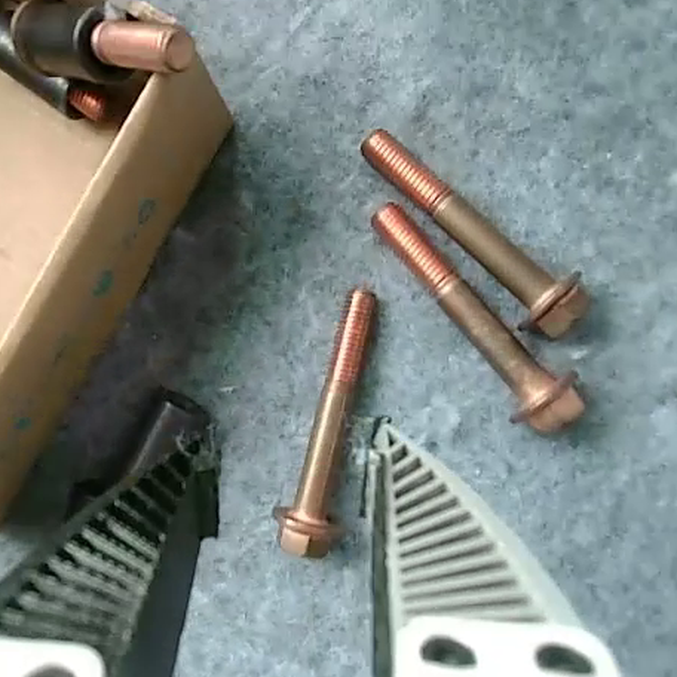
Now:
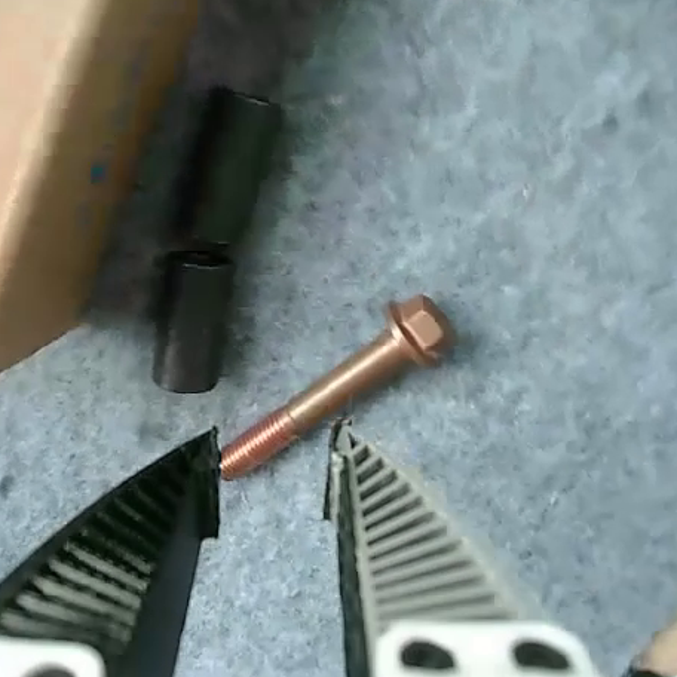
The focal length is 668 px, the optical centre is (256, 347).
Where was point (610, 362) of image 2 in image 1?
hidden
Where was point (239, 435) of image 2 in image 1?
hidden
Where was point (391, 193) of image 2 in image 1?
[265, 469]
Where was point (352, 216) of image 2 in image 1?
[233, 481]
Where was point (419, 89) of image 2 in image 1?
[294, 395]
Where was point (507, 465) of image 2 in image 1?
out of view
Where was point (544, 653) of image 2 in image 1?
on the gripper
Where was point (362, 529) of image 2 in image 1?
on the gripper
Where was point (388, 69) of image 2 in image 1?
[272, 375]
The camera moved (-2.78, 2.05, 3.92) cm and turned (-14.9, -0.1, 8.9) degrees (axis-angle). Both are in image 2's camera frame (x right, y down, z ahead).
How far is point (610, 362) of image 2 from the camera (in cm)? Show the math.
Match in image 1: hidden, so can't triangulate
Estimated depth ≈ 16.2 cm
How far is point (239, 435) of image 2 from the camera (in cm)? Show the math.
Match in image 1: hidden, so can't triangulate
Estimated depth ≈ 18.6 cm
